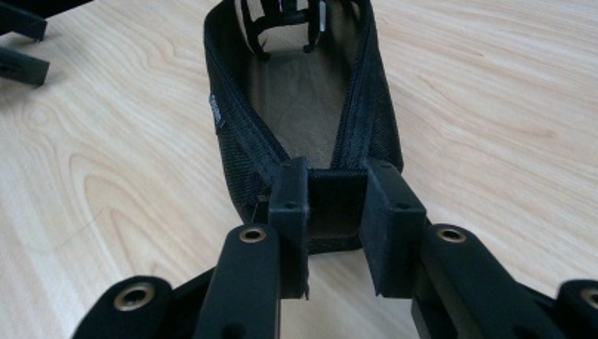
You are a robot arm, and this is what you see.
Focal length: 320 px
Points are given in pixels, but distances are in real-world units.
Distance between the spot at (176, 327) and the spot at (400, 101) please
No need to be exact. approximately 0.21m
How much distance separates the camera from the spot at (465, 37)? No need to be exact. approximately 0.28m
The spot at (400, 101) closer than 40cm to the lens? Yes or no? yes
